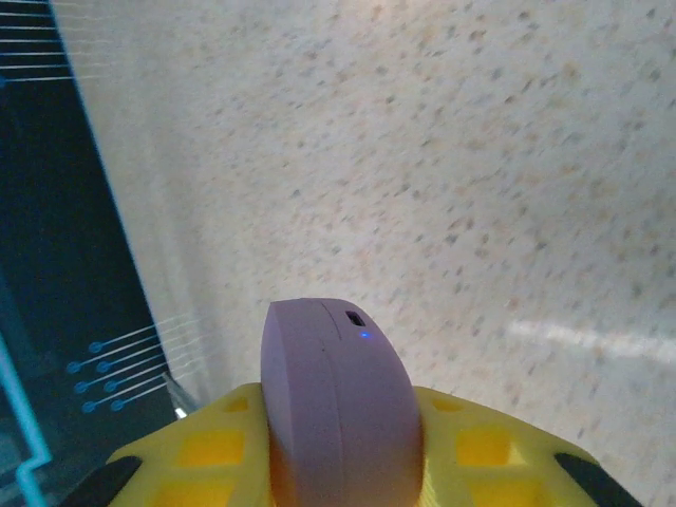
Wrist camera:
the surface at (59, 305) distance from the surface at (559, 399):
741mm.
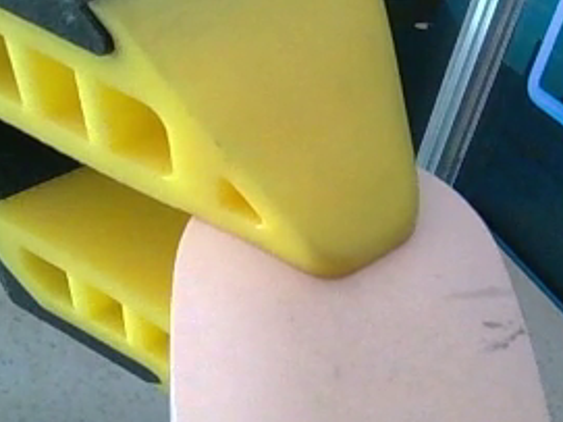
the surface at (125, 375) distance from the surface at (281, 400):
494mm.
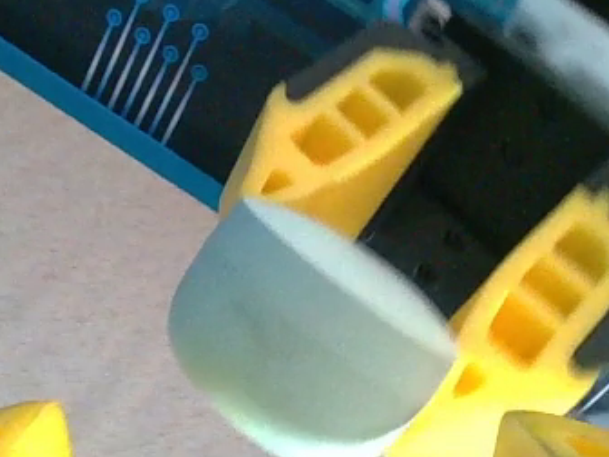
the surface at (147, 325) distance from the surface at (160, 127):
295mm.
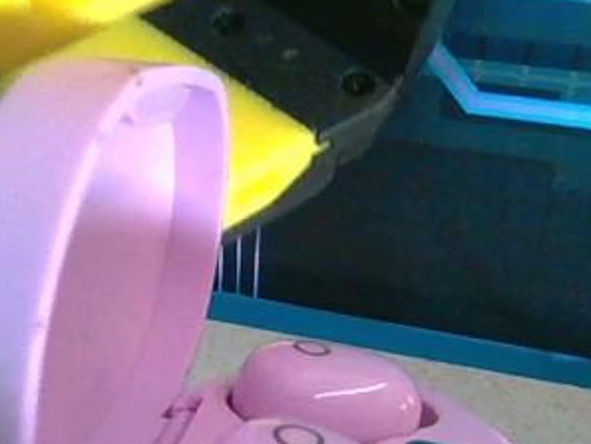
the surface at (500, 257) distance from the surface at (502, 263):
6mm.
